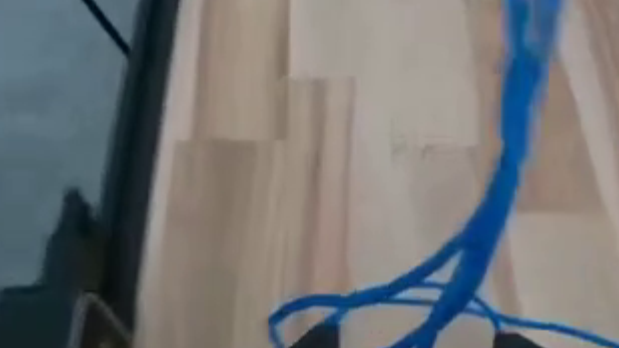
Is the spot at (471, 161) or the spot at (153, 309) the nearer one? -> the spot at (153, 309)
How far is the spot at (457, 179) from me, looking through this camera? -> 26.7 cm
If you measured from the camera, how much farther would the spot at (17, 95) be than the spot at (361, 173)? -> 103.3 cm
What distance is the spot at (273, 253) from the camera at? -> 24.7 cm
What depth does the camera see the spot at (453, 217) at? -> 25.6 cm
